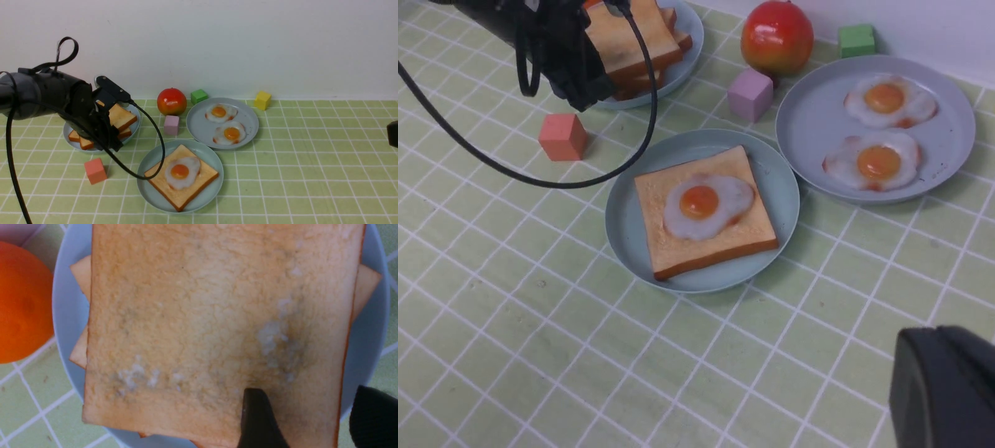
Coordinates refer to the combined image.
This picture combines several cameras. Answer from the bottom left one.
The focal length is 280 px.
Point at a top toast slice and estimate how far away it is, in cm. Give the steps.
Pixel: (211, 317)
Edges: (87, 335), (348, 335)
Size in the image = 348 - 87 = 261 px
Real size ≈ 10.7 cm
Distance from the camera = focal length * real size / size in the image = 280 * 10.7 / 261 = 11.5 cm
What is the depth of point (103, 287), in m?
0.12
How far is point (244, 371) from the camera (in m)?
0.11
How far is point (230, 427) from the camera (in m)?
0.11
